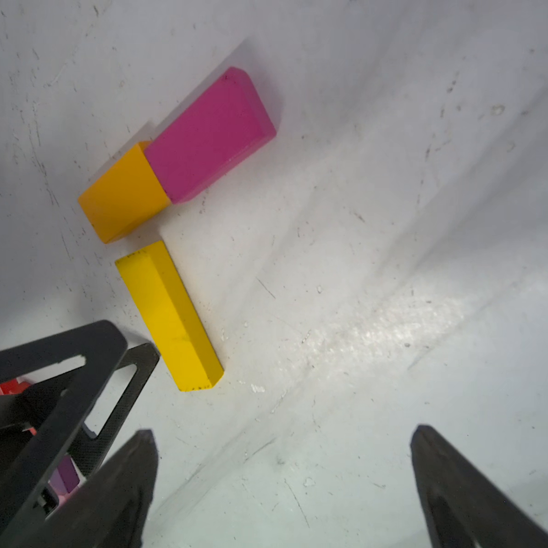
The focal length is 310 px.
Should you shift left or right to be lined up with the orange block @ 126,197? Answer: Left.
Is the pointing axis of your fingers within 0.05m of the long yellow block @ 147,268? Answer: No.
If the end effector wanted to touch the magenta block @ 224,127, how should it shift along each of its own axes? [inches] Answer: 1.0in to the left, 3.1in up, 3.2in forward.
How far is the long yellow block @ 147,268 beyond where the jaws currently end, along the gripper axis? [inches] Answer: About 3.8in.
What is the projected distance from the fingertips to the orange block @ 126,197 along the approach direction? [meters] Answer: About 0.101m.
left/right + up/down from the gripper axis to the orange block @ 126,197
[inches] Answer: 3.3in to the left, 1.8in up.
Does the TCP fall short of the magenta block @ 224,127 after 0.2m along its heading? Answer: No.
